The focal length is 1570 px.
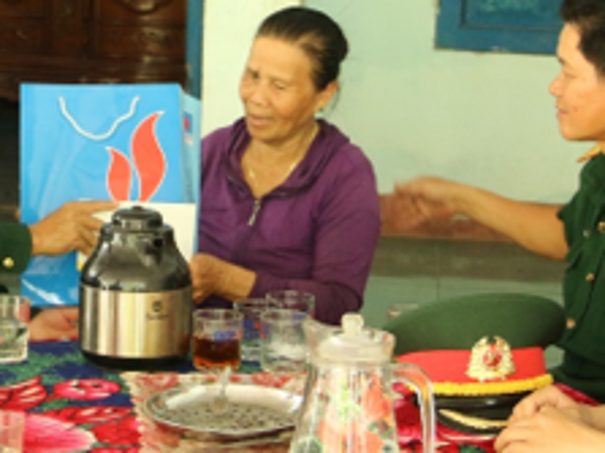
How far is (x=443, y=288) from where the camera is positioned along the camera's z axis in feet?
18.7

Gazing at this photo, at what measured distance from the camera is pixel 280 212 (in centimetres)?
305

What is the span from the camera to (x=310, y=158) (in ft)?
10.0

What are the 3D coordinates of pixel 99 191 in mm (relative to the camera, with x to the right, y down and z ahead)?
(-362, -62, 2786)

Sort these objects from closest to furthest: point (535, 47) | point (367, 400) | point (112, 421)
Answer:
1. point (367, 400)
2. point (112, 421)
3. point (535, 47)

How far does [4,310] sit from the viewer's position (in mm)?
2311

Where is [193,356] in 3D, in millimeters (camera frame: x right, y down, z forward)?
(-161, 193, 2347)

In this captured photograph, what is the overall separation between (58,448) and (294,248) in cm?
116

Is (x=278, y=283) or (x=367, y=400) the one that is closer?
(x=367, y=400)

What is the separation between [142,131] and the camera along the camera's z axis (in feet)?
9.16

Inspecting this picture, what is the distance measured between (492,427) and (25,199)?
1.05 meters

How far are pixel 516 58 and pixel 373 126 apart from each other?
24.8 inches

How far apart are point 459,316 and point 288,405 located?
419 mm

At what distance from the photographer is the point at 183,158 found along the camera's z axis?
111 inches

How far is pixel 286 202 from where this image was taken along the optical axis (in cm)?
305

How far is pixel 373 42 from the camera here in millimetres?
6359

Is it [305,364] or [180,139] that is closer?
[305,364]

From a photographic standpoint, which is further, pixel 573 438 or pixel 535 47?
pixel 535 47

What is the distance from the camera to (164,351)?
229cm

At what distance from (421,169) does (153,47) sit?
7.09ft

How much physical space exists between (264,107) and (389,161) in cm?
346

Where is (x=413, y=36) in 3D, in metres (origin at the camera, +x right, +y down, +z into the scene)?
(0.45, -0.76, 6.35)

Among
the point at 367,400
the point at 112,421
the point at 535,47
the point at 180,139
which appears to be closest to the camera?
the point at 367,400
